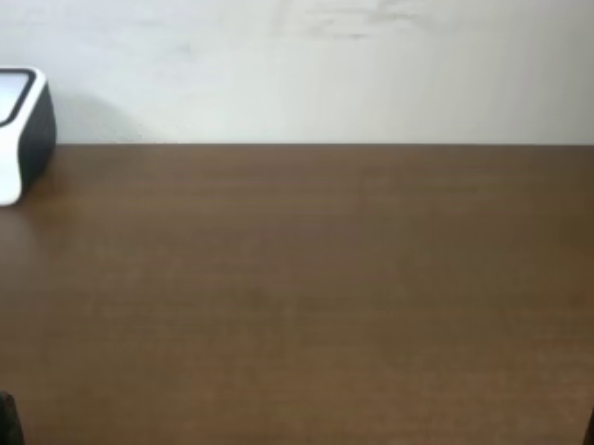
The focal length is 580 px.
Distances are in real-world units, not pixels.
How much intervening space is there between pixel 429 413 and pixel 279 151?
1.183ft

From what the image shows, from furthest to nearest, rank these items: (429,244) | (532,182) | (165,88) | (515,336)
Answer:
(165,88) → (532,182) → (429,244) → (515,336)

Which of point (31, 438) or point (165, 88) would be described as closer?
point (31, 438)

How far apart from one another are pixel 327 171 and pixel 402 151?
0.097m

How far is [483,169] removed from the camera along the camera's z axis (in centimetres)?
58.7

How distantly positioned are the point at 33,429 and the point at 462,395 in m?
0.230

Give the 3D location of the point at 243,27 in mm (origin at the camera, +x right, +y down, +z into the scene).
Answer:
(-53, -193, 573)

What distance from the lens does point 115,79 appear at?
0.597 metres

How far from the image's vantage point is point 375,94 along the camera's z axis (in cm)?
61.2

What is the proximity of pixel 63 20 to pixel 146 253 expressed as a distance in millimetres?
277

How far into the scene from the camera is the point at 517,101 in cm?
62.2

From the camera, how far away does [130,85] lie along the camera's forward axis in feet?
1.971

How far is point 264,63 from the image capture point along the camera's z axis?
59.3cm

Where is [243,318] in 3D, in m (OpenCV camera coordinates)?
(-0.035, 0.062, 0.381)

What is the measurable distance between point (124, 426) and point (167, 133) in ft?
1.262

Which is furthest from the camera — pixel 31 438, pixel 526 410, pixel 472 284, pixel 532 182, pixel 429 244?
pixel 532 182

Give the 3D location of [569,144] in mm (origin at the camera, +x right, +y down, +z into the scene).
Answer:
(306, -88, 648)

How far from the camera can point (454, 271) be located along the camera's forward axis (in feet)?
1.407

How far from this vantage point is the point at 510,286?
41.7cm

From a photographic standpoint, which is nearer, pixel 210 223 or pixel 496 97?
pixel 210 223

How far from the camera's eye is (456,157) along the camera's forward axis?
613mm

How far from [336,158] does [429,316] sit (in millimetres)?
257

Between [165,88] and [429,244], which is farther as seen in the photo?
[165,88]
